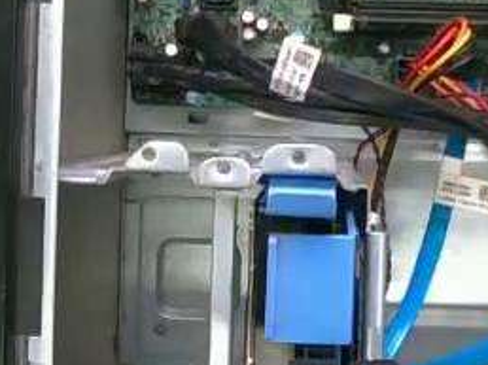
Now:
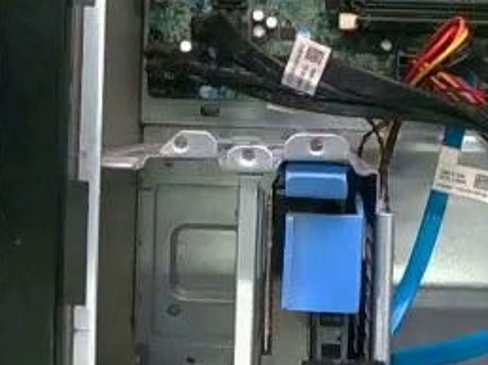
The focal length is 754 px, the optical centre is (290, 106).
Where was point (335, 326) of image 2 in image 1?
[325, 357]
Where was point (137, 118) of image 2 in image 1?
[120, 126]
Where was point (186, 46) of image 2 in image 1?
[172, 49]
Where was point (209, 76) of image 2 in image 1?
[193, 81]
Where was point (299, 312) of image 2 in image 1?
[284, 344]
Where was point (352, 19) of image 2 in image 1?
[348, 21]
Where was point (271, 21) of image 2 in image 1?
[262, 23]
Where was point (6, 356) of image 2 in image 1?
out of view
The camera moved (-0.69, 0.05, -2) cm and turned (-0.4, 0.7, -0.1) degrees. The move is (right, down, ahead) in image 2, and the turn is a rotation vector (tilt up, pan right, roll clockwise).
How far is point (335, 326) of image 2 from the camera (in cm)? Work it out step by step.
Match in image 1: (325, 357)
Lens distortion: small
Corrected for the turn = (325, 357) rotated by (0.4, -0.7, 0.1) degrees = (315, 351)
Disparity in y = 351 - 326 = 25 px
Pixels from centre = 351 - 106 = 245 px
Depth = (focal length * move down - pixels from centre * move ahead) / disparity = (754 * 0.05 - 245 * (-2)) / 25 = (37.7 - (-490)) / 25 = 527.7 / 25 = 21.1 cm
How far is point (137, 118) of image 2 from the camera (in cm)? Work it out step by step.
Match in image 1: (120, 126)
Lens distortion: small
Corrected for the turn = (120, 126) rotated by (0.4, -0.7, 0.1) degrees = (110, 120)
Disparity in x = 110 - 137 = -27 px
Pixels from centre = 110 - 290 = -180 px
Depth = (focal length * move right - pixels from centre * move ahead) / disparity = (754 * (-0.69) - (-180) * (-2)) / (-27) = (-520.26 - 360) / (-27) = -880.26 / (-27) = 32.6 cm
